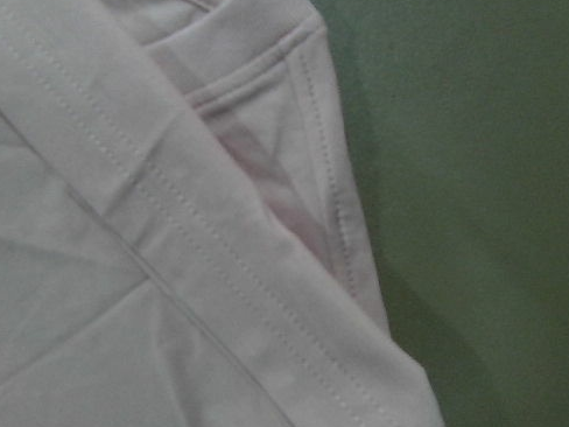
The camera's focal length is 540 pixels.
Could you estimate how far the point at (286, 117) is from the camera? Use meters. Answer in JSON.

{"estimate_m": 0.146}

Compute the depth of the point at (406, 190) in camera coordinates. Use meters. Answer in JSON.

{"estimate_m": 0.147}

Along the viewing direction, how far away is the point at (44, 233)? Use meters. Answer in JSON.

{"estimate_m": 0.143}

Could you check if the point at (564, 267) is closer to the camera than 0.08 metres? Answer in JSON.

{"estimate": false}

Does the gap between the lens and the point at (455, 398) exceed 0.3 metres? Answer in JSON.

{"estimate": false}

